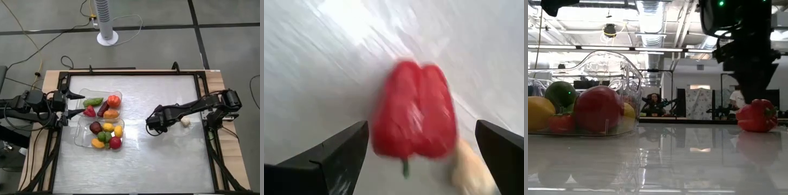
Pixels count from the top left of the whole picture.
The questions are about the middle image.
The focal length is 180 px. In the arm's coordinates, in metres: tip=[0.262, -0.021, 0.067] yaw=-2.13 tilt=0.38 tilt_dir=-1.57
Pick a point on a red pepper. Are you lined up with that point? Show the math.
Red pepper: pixel (417, 119)
Where the gripper would land: (417, 123)
Error right in the image ~ 0.001 m
Error up in the image ~ 0.002 m
Image right, in the arm's axes = (cos(yaw), sin(yaw)) = (cos(-2.13), sin(-2.13)) = (-0.531, -0.848)
Image up, in the arm's axes = (-sin(yaw), cos(yaw)) = (0.848, -0.531)
Move = error right * image right + error up * image up = 0.001 * (-0.531, -0.848) + 0.002 * (0.848, -0.531) = (0.001, -0.002) m
Target = tip + move = (0.262, -0.021) + (0.001, -0.002) = (0.263, -0.023) m
Distance to move = sqrt(0.001**2 + (-0.002)**2) = 0.002 m
Lined up (within 0.02 m)? 0.002 < 0.02, so yes
